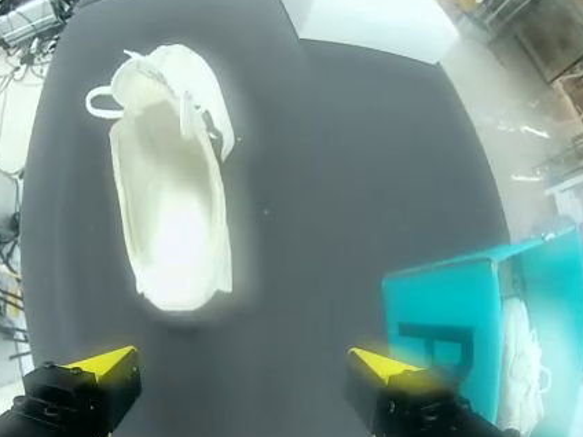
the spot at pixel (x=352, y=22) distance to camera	36.6 centimeters
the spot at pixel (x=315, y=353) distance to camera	27.5 centimeters
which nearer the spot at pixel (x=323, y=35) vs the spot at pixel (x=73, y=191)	the spot at pixel (x=73, y=191)
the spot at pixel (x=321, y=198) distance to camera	32.1 centimeters
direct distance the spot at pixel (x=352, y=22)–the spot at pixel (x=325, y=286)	38.3 centimeters
